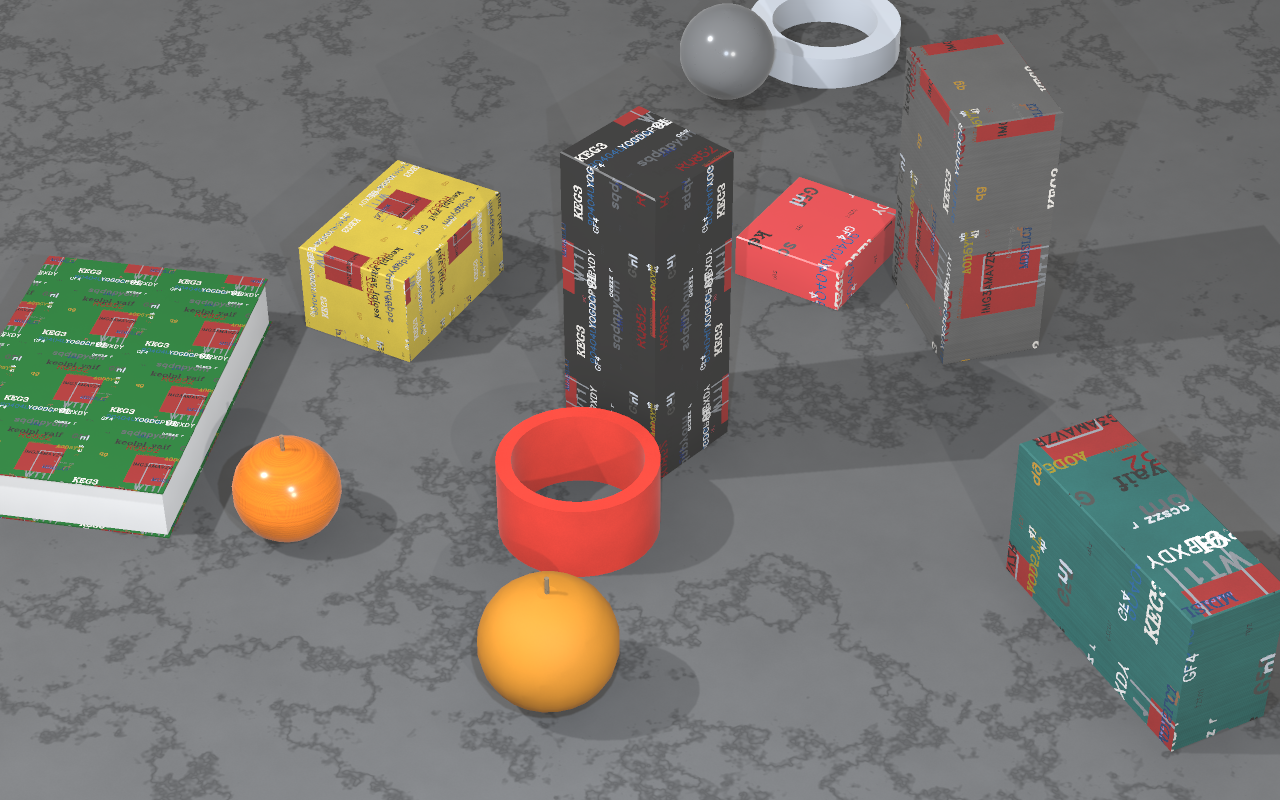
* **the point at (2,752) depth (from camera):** 145 centimetres.
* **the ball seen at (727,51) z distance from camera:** 191 centimetres.
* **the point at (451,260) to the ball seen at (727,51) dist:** 30 centimetres.
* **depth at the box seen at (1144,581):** 142 centimetres.
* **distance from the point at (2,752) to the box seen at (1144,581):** 60 centimetres.
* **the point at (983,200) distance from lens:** 164 centimetres.
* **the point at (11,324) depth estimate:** 169 centimetres.
